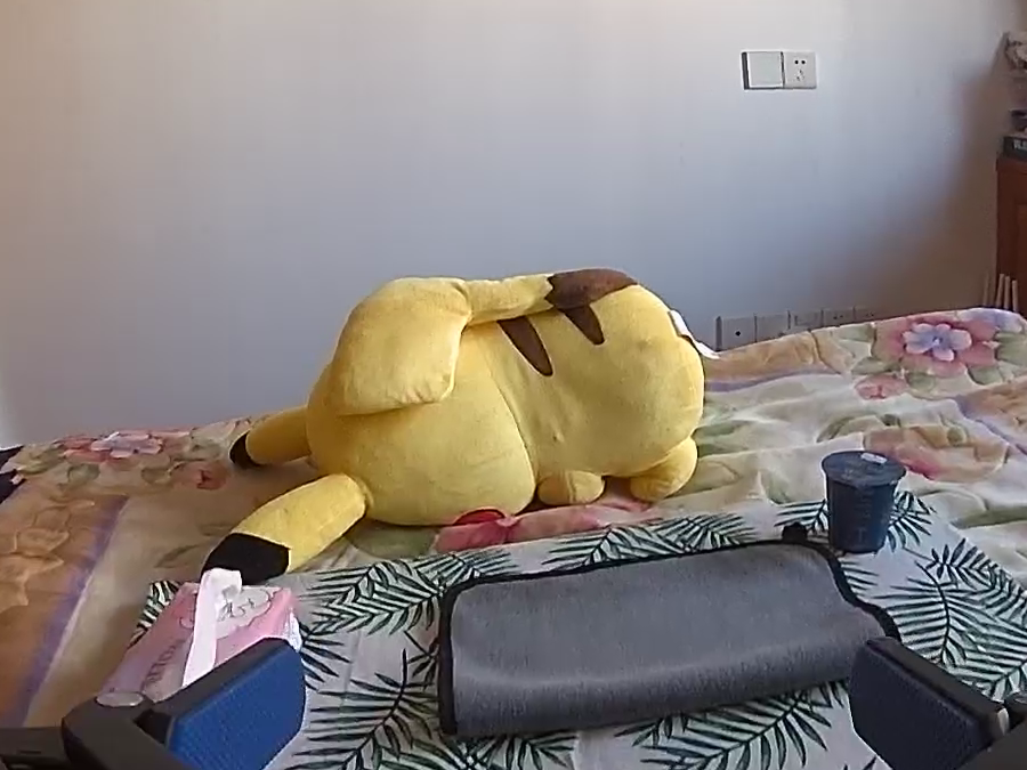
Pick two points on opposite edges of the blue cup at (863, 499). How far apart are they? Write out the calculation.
Actual size ~ 8.3 cm
Edges: (863, 451), (863, 553)
Size in pixels = 553 - 451 = 102 px
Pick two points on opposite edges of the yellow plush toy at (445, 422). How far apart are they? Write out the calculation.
Actual size ~ 22.2 cm
Edges: (415, 278), (464, 513)
Size in pixels = sqrt((464 - 415)**2 + (513 - 278)**2) = 240 px
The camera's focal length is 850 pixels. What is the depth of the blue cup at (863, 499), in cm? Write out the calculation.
Distance = focal length * actual size / size in pixels = 850 * 8.3 / 102 = 69.2 cm
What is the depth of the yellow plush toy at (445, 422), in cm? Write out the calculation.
Distance = focal length * actual size / size in pixels = 850 * 22.2 / 240 = 78.6 cm
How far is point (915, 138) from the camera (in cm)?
176.8
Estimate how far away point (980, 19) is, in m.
1.67
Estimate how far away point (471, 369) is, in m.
0.77
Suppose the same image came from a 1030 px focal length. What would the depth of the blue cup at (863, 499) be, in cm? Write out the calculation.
Distance = focal length * actual size / size in pixels = 1030 * 8.3 / 102 = 83.8 cm
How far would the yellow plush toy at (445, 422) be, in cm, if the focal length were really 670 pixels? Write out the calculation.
Distance = focal length * actual size / size in pixels = 670 * 22.2 / 240 = 62.0 cm
